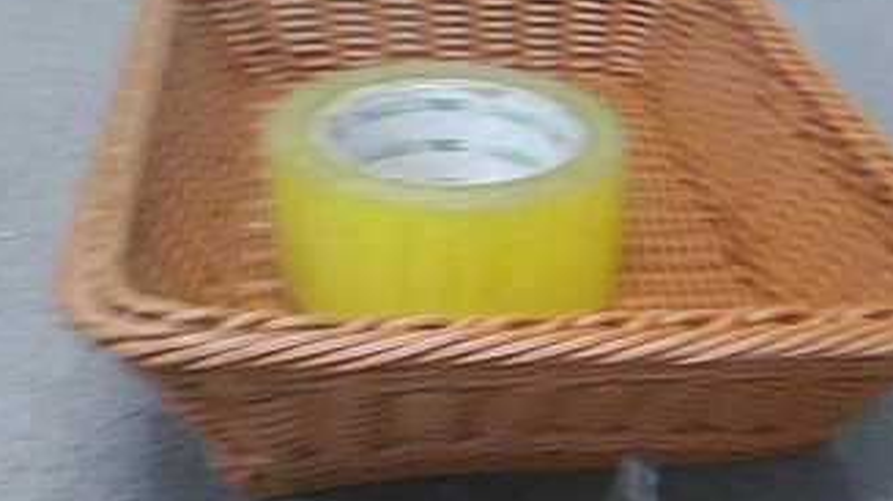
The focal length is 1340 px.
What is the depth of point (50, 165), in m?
0.53
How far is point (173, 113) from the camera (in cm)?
44.5
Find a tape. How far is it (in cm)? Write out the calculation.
Position in the image: (456, 149)
Edge pixels: (273, 190), (621, 185)
Size in the image = √((621 − 273)² + (190 − 185)²) = 348 px
Actual size ≈ 10.3 cm
Distance from the camera = focal length × actual size ÷ size in the image = 1340 × 10.3 ÷ 348 = 39.7 cm
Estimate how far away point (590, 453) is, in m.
0.36
